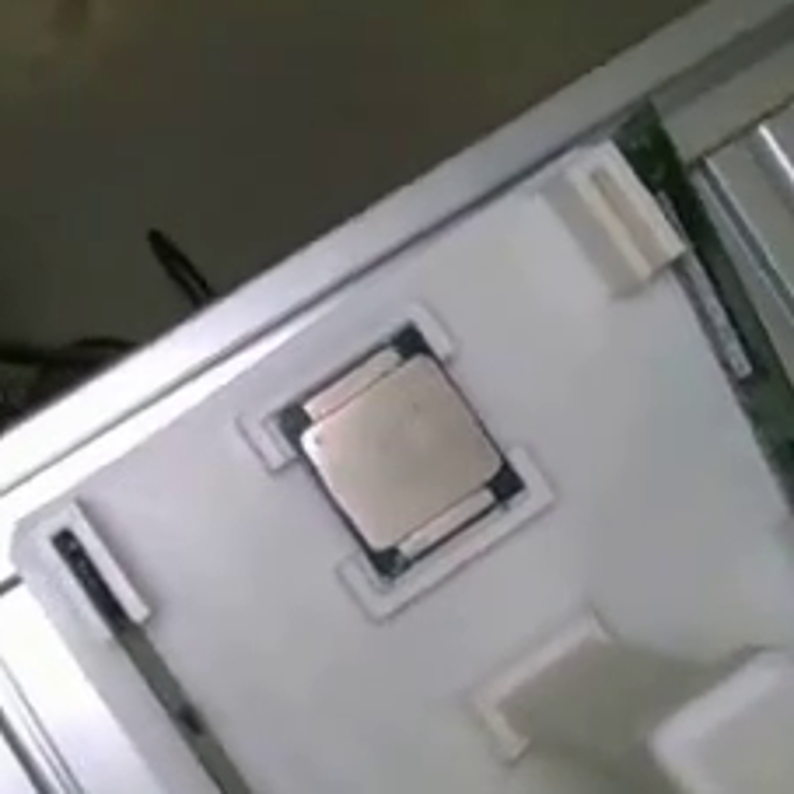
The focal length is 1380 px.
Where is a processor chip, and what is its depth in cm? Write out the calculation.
Position in the image: (403, 463)
Edge pixels: (346, 373), (453, 533)
Size in pixels = sqrt((453 - 346)**2 + (533 - 373)**2) = 192 px
Actual size ~ 5.0 cm
Distance = focal length * actual size / size in pixels = 1380 * 5.0 / 192 = 35.9 cm
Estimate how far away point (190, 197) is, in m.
1.254
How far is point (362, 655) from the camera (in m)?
0.365
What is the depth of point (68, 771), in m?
0.371
